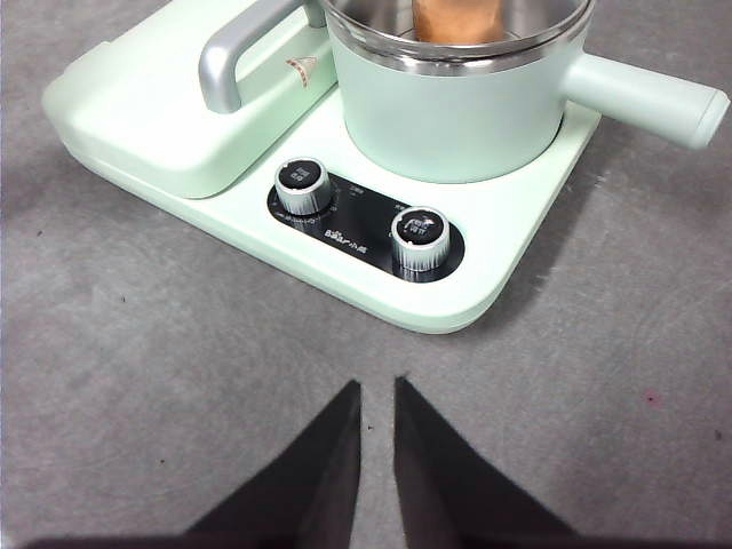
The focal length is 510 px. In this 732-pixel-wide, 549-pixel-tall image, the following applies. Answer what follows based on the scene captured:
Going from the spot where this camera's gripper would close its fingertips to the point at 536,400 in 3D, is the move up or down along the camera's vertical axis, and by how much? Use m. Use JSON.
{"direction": "down", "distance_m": 0.046}

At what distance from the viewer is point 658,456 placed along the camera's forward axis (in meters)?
0.281

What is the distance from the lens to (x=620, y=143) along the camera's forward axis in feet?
1.372

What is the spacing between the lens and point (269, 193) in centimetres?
33.6

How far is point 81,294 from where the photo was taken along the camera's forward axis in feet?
1.230

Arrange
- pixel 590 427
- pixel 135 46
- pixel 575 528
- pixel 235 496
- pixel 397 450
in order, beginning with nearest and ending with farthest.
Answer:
1. pixel 235 496
2. pixel 397 450
3. pixel 575 528
4. pixel 590 427
5. pixel 135 46

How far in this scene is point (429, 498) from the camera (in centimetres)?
7.9

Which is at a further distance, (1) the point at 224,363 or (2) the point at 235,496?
(1) the point at 224,363

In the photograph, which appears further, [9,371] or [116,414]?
[9,371]

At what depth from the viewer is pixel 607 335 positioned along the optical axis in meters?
0.324

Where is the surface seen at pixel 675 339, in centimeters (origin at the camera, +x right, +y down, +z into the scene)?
(18.4, 4.1, 31.9)

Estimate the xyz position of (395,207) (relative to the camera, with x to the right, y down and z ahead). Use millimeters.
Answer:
(12, -41, 323)

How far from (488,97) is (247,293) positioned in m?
0.205

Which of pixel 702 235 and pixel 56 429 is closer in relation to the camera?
pixel 56 429

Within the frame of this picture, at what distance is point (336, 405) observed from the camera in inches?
4.20

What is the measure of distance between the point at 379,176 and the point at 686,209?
225 mm

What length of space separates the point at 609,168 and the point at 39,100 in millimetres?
539

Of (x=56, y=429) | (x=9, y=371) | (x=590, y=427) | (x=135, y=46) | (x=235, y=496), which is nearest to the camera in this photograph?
(x=235, y=496)

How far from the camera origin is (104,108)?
1.157 feet

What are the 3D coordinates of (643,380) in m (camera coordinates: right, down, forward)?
(0.158, 0.063, 0.306)

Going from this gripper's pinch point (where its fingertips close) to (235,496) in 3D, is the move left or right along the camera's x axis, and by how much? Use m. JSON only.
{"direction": "left", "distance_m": 0.021}

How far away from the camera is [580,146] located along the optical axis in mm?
348

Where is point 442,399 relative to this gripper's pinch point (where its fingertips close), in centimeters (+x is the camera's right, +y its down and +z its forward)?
(3.9, 4.6, 18.6)

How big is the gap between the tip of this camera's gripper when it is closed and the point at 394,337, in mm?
212

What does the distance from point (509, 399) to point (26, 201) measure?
417 mm

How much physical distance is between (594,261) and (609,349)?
0.220 ft

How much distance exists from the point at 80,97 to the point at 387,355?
0.278 m
